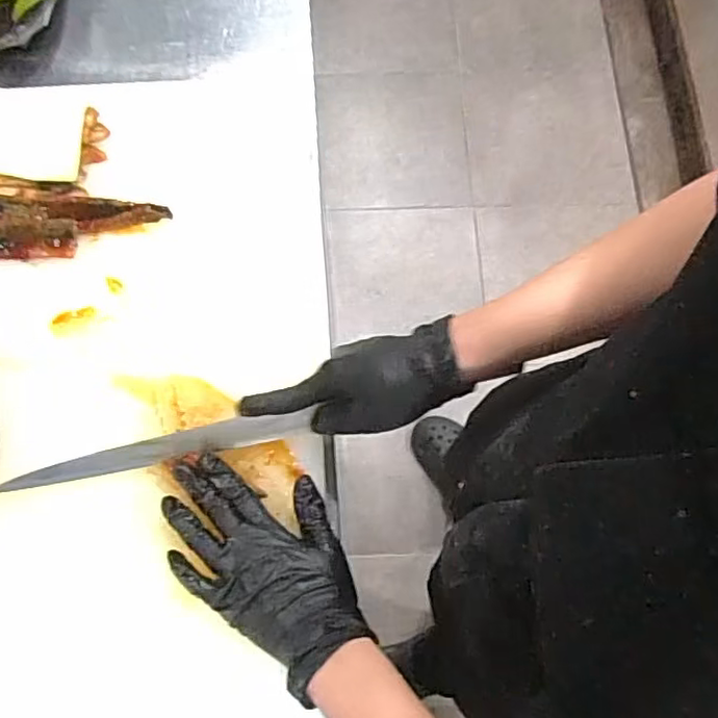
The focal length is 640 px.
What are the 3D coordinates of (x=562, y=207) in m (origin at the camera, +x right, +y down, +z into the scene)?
(0.506, -0.376, 1.632)

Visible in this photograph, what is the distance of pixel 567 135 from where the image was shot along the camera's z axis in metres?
1.689

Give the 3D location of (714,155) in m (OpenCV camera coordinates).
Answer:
(0.934, -0.534, 1.740)

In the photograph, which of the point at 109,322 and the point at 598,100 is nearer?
the point at 109,322

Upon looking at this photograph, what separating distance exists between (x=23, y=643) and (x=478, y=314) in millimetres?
424

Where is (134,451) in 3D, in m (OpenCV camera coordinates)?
(-0.179, 0.073, 0.506)

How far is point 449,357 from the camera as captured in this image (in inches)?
17.33

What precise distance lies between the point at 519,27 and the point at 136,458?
1.756 meters

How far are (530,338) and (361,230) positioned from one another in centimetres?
117.6

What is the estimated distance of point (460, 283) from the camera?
1.561 meters

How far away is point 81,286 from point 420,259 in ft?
3.598

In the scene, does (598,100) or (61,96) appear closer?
(61,96)

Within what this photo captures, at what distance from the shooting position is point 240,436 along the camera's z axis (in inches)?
20.20

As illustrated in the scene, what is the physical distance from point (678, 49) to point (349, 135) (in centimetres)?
97.6

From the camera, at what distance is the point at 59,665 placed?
18.87 inches

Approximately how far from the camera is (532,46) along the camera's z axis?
5.915ft

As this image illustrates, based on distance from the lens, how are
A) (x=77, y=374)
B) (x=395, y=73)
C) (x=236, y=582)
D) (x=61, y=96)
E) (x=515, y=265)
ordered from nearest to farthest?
(x=236, y=582) < (x=77, y=374) < (x=61, y=96) < (x=515, y=265) < (x=395, y=73)

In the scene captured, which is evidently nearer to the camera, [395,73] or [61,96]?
[61,96]

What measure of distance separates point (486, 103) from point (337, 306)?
713 millimetres

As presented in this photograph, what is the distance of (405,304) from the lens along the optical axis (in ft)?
5.009

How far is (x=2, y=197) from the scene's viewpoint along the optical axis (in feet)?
1.874

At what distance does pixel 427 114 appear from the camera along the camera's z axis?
5.570ft

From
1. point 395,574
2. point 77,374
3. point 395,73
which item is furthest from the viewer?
point 395,73
